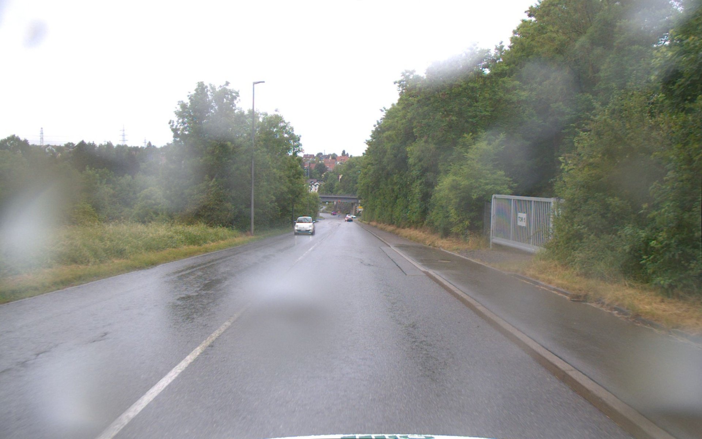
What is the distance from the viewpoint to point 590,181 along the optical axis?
14.1 meters

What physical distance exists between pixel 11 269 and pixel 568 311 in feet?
34.5

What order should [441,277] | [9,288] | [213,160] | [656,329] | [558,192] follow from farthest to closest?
[213,160] > [558,192] > [441,277] > [9,288] > [656,329]

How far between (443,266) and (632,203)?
570 cm

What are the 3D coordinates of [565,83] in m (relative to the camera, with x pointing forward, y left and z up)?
(34.81, -12.30, 7.45)

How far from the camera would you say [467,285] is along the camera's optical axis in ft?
40.0

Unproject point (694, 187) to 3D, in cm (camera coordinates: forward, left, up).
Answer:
(1102, -630, 51)

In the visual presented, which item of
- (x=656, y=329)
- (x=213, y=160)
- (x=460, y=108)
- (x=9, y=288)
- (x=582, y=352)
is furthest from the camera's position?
(x=213, y=160)

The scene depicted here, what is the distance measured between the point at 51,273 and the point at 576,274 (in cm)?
1193

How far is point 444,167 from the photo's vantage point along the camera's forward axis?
32.4 meters

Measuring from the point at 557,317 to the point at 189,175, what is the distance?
34.6m

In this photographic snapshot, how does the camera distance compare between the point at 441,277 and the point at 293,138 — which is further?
the point at 293,138

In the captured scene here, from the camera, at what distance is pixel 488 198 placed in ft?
91.0

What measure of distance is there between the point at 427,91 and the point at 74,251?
22862mm

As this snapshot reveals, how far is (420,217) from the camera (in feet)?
140

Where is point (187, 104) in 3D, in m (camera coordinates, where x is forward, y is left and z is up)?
(40.36, 11.61, 7.28)

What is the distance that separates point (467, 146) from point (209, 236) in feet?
48.8

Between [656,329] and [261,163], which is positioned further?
[261,163]

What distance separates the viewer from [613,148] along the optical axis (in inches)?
591

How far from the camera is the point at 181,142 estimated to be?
1557 inches

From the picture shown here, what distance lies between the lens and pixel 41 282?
1150 cm

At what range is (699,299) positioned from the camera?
31.5ft
